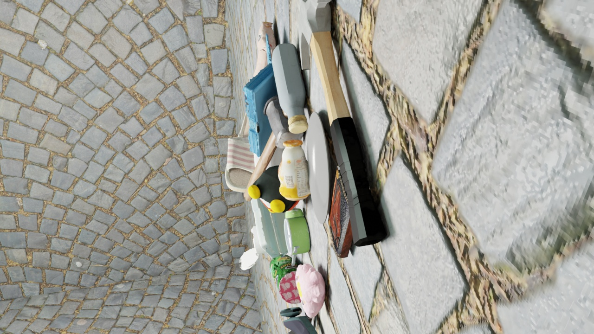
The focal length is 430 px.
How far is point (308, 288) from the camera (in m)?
0.776
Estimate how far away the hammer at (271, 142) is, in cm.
93.0
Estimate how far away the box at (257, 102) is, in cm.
93.7
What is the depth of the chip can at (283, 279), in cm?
101.8
